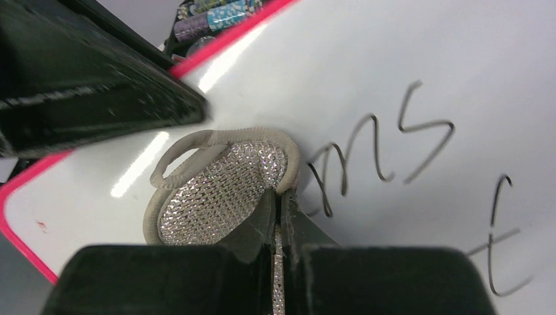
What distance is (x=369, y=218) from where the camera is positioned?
0.546 feet

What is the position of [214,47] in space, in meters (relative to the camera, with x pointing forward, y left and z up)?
(0.137, 0.032, 0.055)

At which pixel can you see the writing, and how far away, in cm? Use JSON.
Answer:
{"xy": [376, 140], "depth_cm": 15.7}

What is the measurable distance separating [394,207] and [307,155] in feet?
0.203

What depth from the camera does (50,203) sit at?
16.4cm

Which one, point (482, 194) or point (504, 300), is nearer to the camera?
point (482, 194)

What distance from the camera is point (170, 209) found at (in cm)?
15.2

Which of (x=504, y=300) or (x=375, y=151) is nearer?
(x=375, y=151)

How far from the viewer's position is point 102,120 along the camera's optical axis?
129 millimetres

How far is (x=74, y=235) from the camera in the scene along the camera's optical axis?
0.169 m

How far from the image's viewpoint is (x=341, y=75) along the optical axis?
0.146 metres

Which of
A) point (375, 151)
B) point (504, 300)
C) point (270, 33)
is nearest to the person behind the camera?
point (270, 33)

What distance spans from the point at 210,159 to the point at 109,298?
4.74 inches

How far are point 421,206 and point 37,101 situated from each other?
0.651 feet

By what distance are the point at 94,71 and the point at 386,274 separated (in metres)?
0.133

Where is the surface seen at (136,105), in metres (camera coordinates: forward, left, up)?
(0.129, 0.066, 0.025)

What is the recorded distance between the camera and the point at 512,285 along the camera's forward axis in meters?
0.194

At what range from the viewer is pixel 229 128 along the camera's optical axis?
0.149 meters
